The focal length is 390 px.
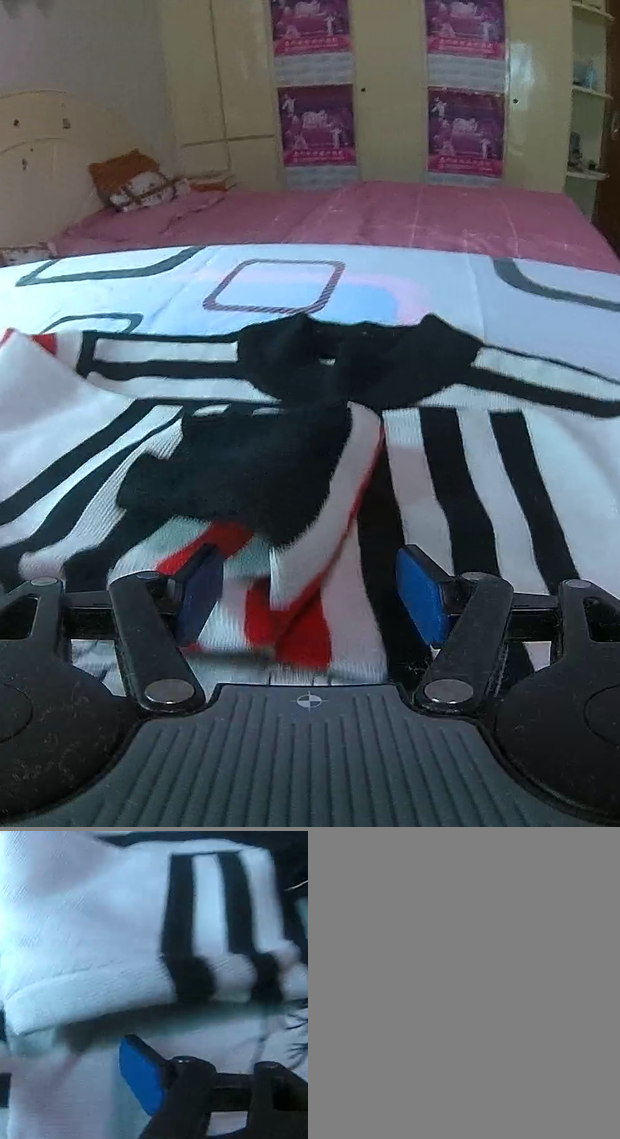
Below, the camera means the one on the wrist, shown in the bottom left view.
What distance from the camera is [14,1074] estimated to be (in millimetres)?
143

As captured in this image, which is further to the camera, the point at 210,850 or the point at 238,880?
the point at 210,850

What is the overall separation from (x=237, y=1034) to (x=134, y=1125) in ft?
0.21

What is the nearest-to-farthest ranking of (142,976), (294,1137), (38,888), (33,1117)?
(294,1137) → (33,1117) → (142,976) → (38,888)

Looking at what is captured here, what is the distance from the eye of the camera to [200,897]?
0.23m

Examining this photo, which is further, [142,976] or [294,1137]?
[142,976]

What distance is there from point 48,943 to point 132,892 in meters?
0.07

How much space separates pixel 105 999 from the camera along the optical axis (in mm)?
160

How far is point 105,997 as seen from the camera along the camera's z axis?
0.526ft

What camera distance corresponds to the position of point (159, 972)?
0.558ft

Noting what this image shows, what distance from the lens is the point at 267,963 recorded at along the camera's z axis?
7.42 inches

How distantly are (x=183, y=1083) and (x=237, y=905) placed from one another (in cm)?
15.3

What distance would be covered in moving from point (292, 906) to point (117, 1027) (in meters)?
0.14

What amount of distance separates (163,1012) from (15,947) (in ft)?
0.25

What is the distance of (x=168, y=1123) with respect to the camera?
74 mm

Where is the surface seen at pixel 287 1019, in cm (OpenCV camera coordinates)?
(6.7, 1.7, 18.2)

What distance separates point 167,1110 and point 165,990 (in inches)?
3.59

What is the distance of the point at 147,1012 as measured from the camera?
0.17 metres

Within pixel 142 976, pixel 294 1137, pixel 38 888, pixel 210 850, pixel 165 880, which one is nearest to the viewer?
pixel 294 1137

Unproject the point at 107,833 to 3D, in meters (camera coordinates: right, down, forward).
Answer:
(-0.034, -0.122, 0.293)

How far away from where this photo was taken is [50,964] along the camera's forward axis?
0.17 m

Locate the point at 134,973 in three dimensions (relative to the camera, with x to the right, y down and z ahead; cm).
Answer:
(-0.9, -0.5, 16.7)

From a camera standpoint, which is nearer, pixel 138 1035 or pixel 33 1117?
pixel 33 1117
